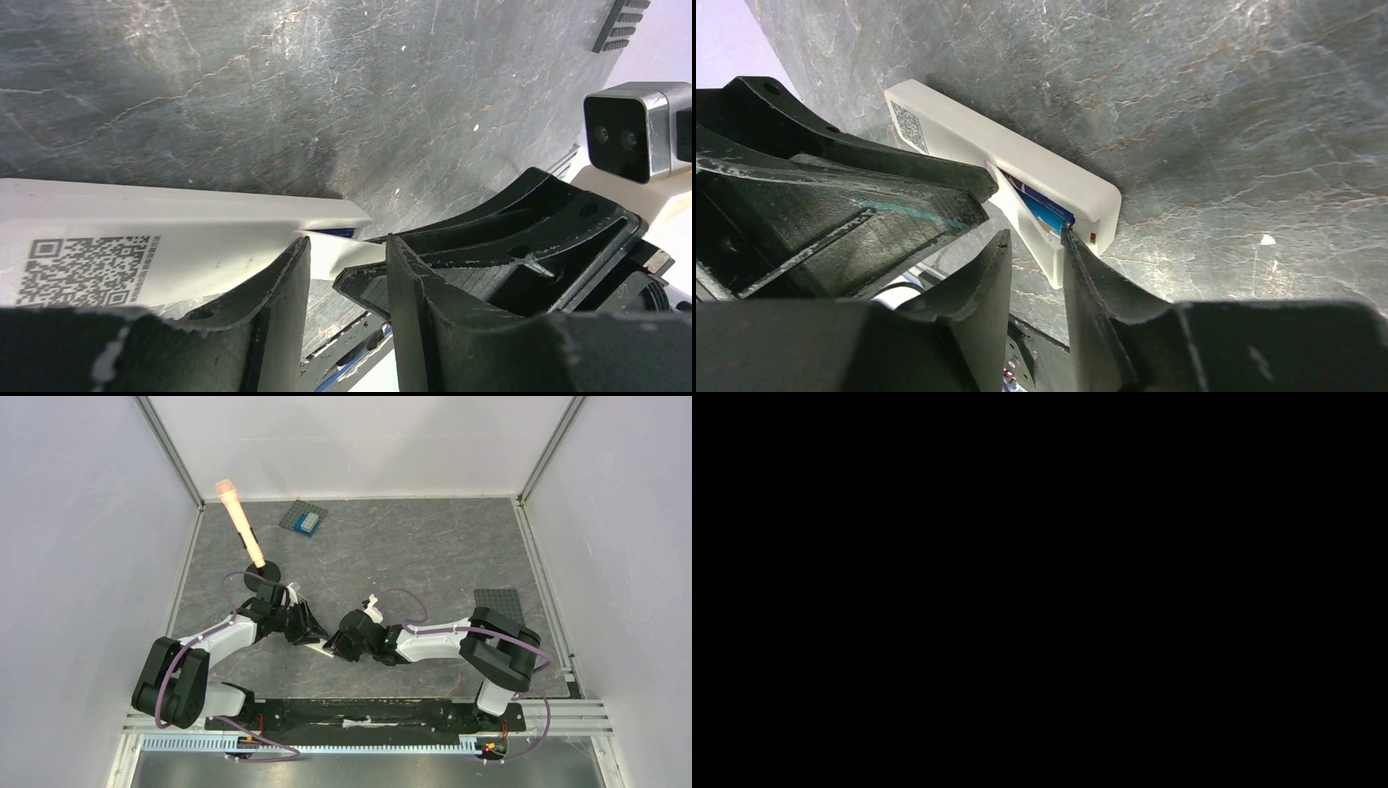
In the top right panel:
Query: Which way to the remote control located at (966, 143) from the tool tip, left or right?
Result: Left, as far as I can tell.
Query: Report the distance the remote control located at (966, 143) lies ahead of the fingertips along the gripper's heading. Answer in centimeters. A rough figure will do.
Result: The remote control located at (966, 143) is 4 cm ahead.
